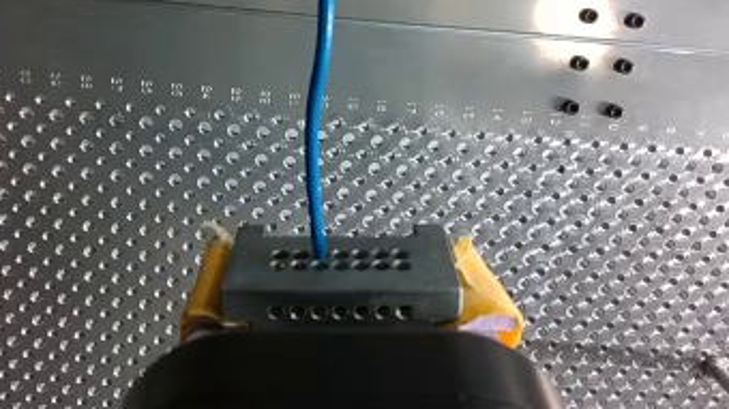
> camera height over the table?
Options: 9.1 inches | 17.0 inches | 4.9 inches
17.0 inches
